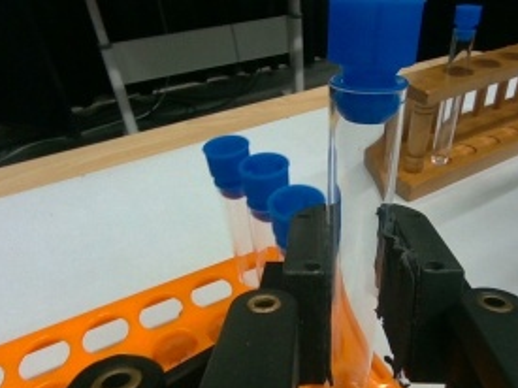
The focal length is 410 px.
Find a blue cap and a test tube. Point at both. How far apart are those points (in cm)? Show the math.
Blue cap: pixel (264, 166), depth: about 13.5 cm
Test tube: pixel (226, 149), depth: about 14.4 cm
Gap across the image: about 1.6 cm
Depth gap = 14.4 - 13.5 = 0.9 cm
Straight-line distance = sqrt(gap across the image^2 + depth gap^2) = sqrt(1.6^2 + 0.9^2) = 1.8 cm
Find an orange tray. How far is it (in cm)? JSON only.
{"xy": [16, 377], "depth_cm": 15.1}
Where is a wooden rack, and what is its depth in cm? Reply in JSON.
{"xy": [509, 125], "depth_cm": 37.8}
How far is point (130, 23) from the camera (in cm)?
165.3
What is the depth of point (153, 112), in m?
1.90
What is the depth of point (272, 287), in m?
0.08
